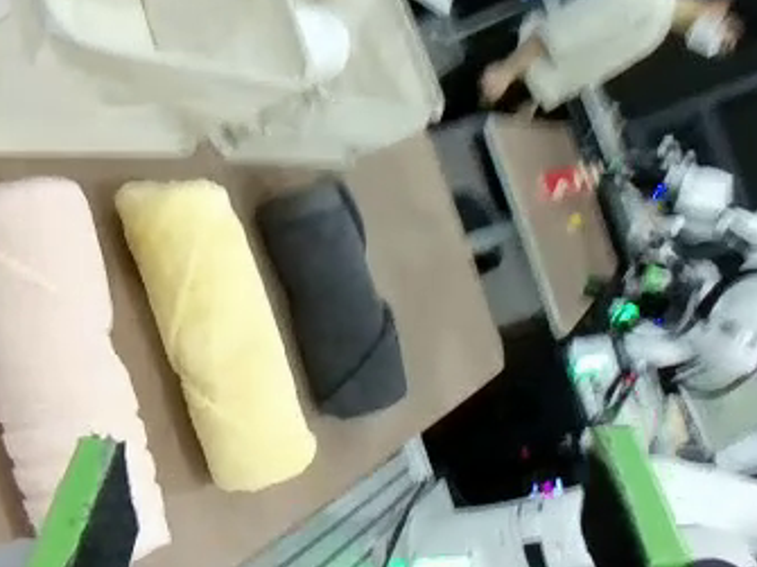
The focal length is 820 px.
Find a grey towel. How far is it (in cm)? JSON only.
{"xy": [312, 227], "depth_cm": 69.8}
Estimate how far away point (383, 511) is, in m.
1.035
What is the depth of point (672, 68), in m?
4.074
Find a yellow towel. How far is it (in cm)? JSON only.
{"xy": [181, 227], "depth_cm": 54.1}
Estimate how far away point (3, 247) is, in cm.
41.1
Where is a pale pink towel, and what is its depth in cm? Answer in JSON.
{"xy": [30, 242], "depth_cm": 41.6}
